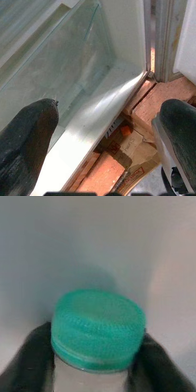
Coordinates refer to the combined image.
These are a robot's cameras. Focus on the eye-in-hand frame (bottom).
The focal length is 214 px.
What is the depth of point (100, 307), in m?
0.075
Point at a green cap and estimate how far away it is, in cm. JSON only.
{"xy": [98, 329], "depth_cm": 6.9}
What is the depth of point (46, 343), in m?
0.077
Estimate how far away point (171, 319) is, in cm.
8.4
